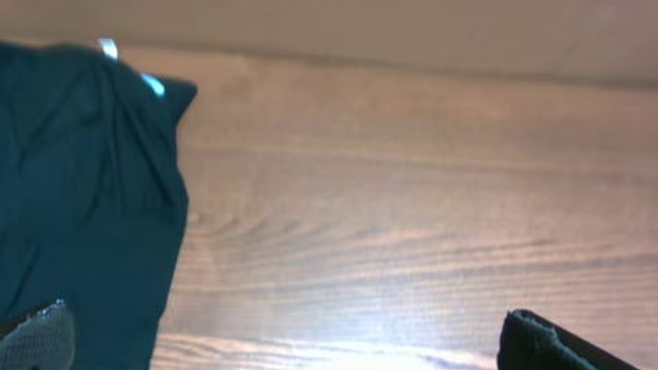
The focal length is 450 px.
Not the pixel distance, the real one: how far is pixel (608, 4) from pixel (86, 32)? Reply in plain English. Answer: Roughly 64.6 centimetres.
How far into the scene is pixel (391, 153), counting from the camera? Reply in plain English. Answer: It's 53.4 centimetres away.
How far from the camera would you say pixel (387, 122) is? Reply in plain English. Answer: The depth is 56.1 centimetres.
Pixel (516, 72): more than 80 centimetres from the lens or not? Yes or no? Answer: No.
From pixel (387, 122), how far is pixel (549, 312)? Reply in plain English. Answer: Roughly 26.6 centimetres in a straight line.
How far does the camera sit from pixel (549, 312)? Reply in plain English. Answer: Approximately 44.9 centimetres.
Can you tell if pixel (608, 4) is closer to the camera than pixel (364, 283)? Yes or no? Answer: No.
